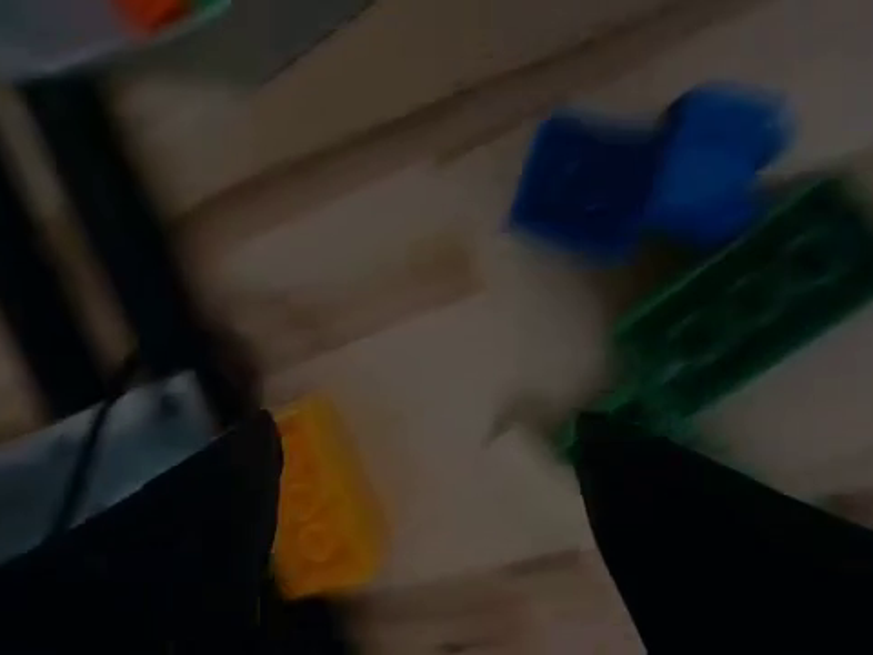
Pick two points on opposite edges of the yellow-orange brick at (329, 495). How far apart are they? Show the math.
Physical span ~ 6.6 cm
Opposite edges: (329, 401), (329, 595)
Span in pixels = 595 - 401 = 194 px
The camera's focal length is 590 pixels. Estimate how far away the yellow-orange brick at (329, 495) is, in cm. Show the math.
Depth = focal length * physical span / span in pixels = 590 * 6.6 / 194 = 20.1 cm
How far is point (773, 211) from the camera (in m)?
0.140
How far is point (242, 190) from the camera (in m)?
0.204
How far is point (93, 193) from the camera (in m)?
0.201
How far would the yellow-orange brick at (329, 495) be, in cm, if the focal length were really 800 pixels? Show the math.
Depth = focal length * physical span / span in pixels = 800 * 6.6 / 194 = 27.2 cm
